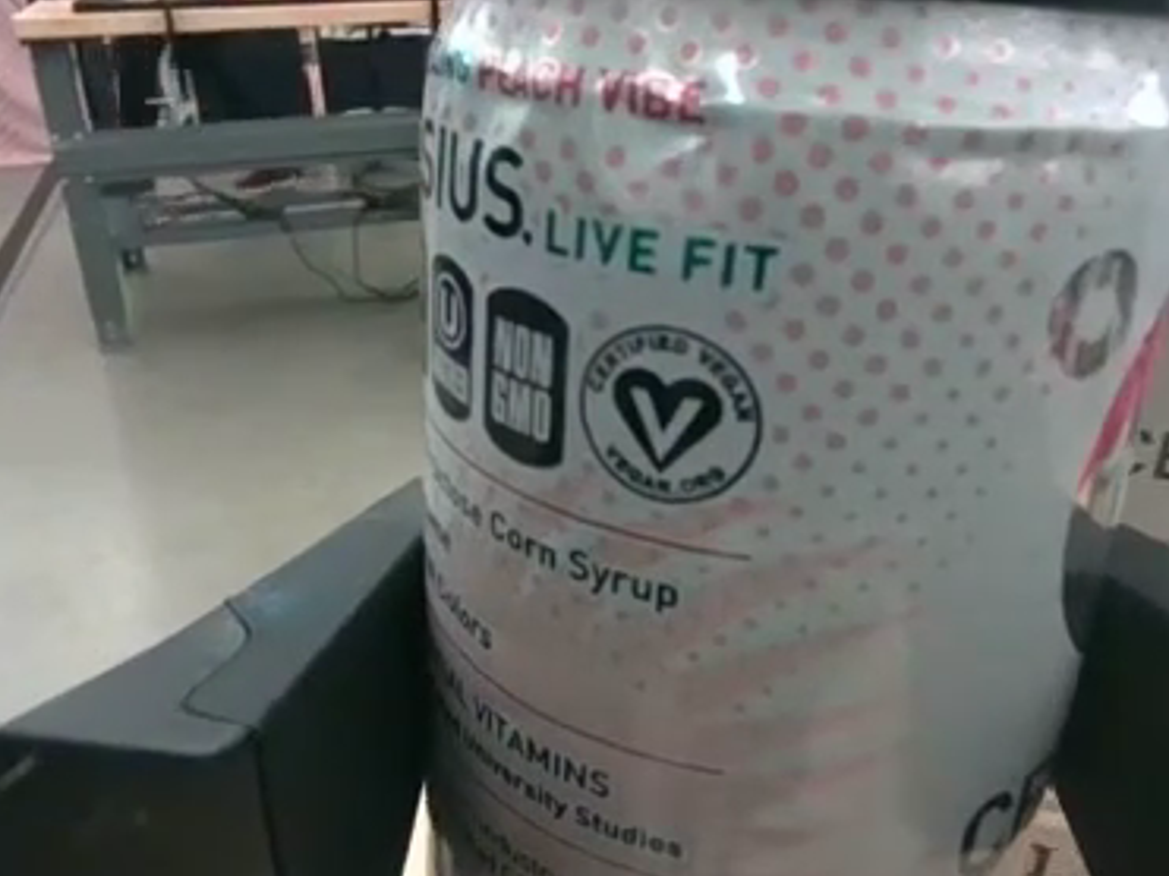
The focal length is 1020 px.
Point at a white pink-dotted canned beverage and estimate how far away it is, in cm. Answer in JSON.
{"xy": [754, 335], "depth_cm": 5.3}
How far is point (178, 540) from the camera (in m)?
1.878
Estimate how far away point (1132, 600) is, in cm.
7.8
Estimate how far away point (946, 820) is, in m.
0.069
